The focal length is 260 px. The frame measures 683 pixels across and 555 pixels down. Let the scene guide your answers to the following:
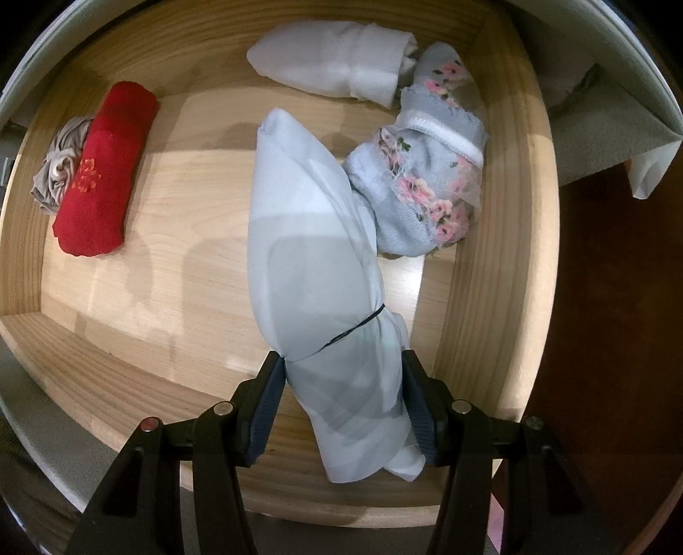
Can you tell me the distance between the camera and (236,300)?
0.435 ft

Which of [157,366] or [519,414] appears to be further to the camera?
[157,366]

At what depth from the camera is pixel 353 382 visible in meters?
0.085

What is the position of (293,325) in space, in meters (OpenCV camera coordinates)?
(-0.016, 0.012, 0.085)

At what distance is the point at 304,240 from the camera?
8.0 centimetres

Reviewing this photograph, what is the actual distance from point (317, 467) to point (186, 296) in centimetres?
11.5

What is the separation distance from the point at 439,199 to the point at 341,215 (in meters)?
0.041

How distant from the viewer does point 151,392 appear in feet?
0.400

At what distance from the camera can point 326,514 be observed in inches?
3.03

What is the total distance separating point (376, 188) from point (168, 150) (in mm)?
144

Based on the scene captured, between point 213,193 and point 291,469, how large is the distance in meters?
0.150

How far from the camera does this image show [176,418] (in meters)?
0.111

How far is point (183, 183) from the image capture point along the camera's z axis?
0.130m

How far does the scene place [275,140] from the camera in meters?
0.075

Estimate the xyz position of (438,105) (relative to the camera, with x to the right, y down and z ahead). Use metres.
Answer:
(0.040, -0.076, 0.084)

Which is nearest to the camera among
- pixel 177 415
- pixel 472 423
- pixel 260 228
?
pixel 472 423

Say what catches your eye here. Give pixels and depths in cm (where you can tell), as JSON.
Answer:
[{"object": "pale blue silky roll", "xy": [307, 256], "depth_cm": 8.1}, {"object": "red embroidered roll", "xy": [103, 171]}, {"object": "wooden drawer", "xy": [504, 214]}]

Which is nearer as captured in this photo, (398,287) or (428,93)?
(428,93)
